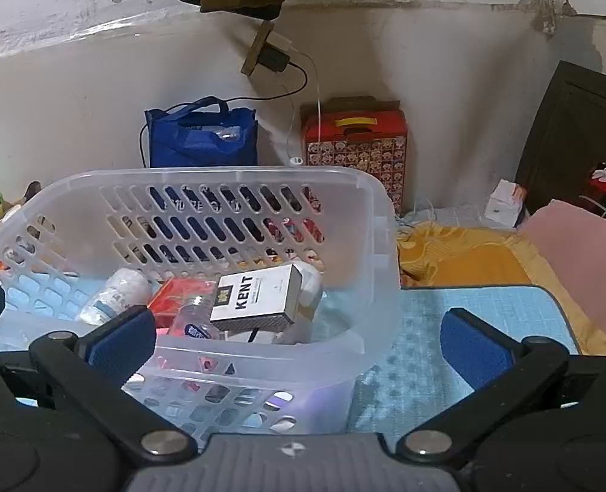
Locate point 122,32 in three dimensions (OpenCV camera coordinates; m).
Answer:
(-0.416, -0.481, 0.893)

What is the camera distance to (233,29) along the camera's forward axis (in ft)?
3.069

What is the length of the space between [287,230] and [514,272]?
0.574 metres

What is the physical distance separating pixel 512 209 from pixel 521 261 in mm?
367

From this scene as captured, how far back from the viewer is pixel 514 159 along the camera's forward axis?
121.3 centimetres

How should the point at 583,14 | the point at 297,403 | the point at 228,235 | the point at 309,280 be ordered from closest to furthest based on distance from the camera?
1. the point at 297,403
2. the point at 309,280
3. the point at 228,235
4. the point at 583,14

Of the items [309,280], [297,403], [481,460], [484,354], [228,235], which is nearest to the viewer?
[481,460]

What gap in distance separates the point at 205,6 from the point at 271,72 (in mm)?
278

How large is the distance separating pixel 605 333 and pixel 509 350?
2.262 feet

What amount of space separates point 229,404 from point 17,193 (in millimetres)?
1107

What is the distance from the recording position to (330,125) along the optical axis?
1.049 meters

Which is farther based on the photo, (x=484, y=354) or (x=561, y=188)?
(x=561, y=188)

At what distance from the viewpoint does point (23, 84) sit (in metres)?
0.903

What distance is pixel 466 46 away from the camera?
1023mm

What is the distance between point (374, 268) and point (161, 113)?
890 millimetres

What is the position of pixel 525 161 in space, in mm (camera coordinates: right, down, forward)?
(628, -227, 1147)

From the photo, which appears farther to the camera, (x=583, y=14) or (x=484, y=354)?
(x=583, y=14)

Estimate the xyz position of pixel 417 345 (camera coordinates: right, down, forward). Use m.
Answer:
(0.090, 0.080, 0.345)

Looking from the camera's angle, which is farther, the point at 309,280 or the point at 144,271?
the point at 144,271

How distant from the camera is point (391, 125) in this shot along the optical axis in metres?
1.071

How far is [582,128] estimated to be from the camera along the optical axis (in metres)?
0.942

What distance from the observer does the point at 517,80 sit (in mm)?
1083

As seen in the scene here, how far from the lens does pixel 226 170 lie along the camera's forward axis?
0.347 m
